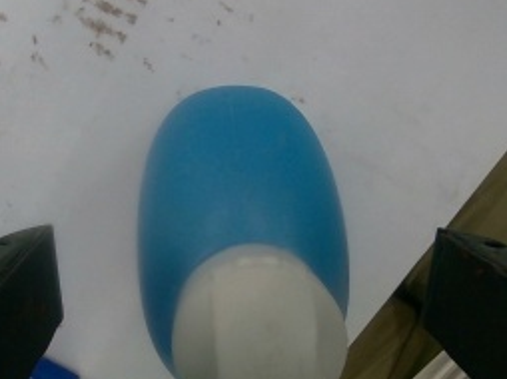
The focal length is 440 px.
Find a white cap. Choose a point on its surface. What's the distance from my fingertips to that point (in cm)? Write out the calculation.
Where the fingertips would meet: pixel (234, 247), depth ≈ 11.4 cm
White cap: pixel (260, 332), depth ≈ 7.1 cm
Ahead = object depth - fingertip depth = 7.1 - 11.4 = -4.3 cm
Right of the fingertips ≈ 0.1 cm
Down from the fingertips ≈ 1.1 cm
Straight-line distance = √(ahead² + right² + down²) = √((-4.3)² + 0.1² + 1.1²) = 4.4 cm
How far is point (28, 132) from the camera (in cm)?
25.3
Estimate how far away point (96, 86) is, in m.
0.247
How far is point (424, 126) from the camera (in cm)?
25.2
